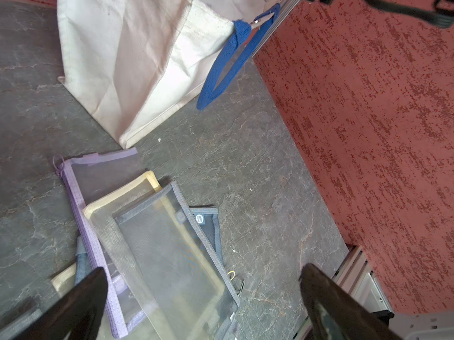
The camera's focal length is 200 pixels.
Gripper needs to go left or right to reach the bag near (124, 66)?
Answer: left
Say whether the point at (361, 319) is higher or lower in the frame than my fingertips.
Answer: lower
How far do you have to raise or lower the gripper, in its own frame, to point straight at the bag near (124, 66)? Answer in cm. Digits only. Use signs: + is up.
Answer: 7.9
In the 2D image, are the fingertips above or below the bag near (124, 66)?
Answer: below
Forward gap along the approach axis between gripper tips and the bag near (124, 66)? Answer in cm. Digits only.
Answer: 22.3
